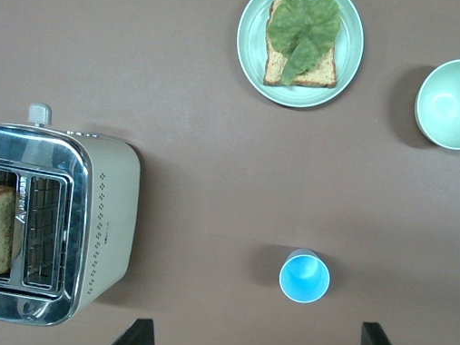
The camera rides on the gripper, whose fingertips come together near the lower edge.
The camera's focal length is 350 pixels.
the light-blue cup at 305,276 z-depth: 60.8 centimeters
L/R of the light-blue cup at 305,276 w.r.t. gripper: right
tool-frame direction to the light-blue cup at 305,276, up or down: down
